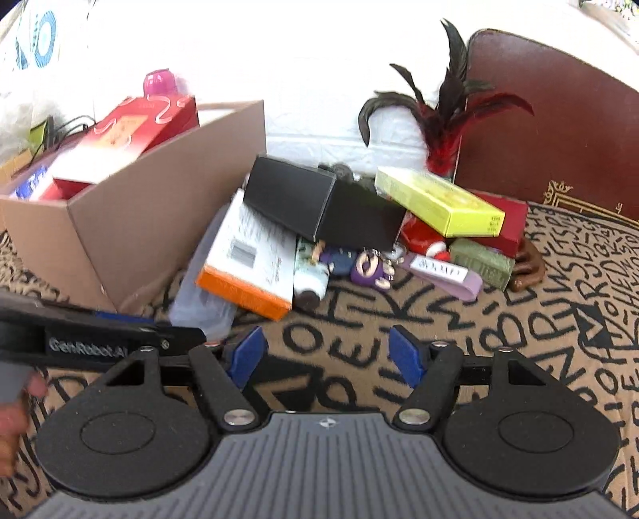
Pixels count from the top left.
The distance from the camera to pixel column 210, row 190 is 28.7cm.
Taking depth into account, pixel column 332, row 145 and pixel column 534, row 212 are 32.8cm apart.
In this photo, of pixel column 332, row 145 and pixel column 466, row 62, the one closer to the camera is pixel column 466, row 62.
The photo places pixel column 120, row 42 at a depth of 39.2cm.
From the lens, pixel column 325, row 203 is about 18.7cm away.
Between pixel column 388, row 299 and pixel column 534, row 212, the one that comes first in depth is pixel column 388, row 299.
